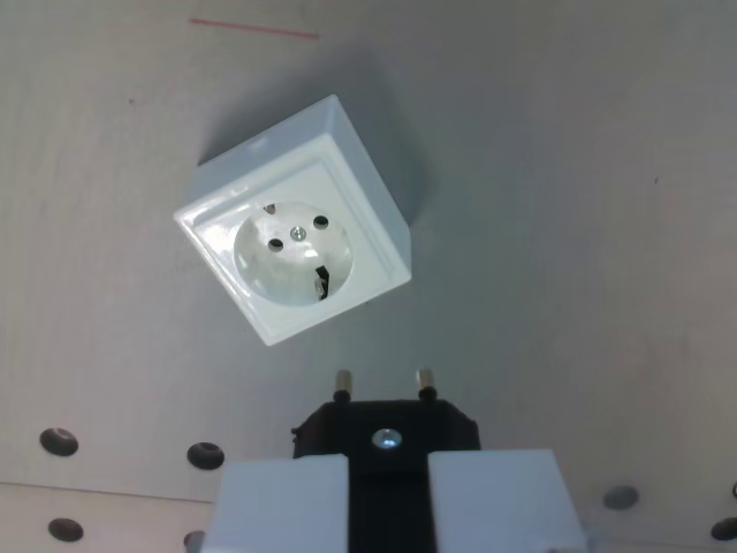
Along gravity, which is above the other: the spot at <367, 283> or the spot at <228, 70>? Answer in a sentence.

The one that's higher is the spot at <367, 283>.

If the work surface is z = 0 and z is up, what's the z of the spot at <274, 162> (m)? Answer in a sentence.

Measured up from the work surface, the spot at <274, 162> is at 0.049 m.

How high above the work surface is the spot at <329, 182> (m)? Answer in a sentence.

The spot at <329, 182> is 0.051 m above the work surface.

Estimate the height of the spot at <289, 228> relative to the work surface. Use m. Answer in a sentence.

The spot at <289, 228> is 0.035 m above the work surface.

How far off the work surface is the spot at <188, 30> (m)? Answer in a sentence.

Measured up from the work surface, the spot at <188, 30> is at 0.000 m.

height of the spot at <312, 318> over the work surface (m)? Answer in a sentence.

Measured up from the work surface, the spot at <312, 318> is at 0.050 m.

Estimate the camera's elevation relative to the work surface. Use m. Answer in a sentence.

The lens's height over the work surface is 0.264 m.

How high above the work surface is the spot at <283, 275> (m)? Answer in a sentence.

Relative to the work surface, the height of the spot at <283, 275> is 0.038 m.

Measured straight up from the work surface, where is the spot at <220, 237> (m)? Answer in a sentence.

Relative to the work surface, the height of the spot at <220, 237> is 0.051 m.

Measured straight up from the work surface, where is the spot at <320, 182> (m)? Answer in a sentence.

Measured up from the work surface, the spot at <320, 182> is at 0.051 m.

